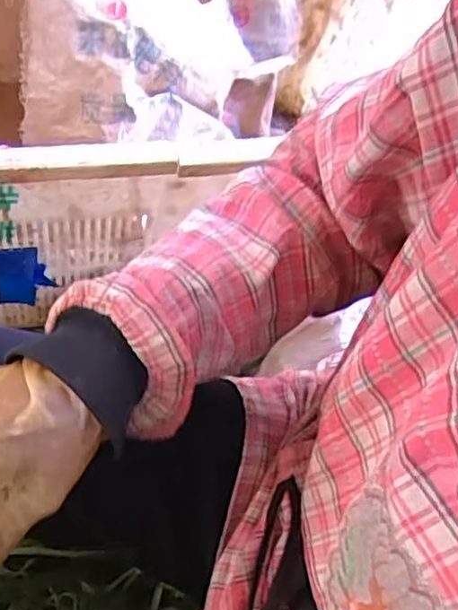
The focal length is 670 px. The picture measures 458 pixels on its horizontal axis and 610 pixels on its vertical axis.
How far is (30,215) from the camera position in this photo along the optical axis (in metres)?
0.66

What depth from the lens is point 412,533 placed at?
0.24 meters

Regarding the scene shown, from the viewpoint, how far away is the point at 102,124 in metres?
0.72

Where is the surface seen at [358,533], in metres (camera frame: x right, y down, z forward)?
(0.053, 0.098, 0.288)

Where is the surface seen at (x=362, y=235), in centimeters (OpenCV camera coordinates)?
(6.3, -3.2, 35.9)

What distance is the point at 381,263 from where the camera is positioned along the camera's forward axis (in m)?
0.38

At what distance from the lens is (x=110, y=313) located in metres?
0.31

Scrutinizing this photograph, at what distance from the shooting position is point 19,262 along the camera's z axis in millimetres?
721

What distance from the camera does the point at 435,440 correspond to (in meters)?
0.23

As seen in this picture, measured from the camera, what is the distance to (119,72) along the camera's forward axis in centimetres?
70.8

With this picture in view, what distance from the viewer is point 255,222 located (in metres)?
0.37

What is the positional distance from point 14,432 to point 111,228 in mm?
475

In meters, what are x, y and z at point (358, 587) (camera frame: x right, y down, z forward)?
(0.054, 0.122, 0.287)
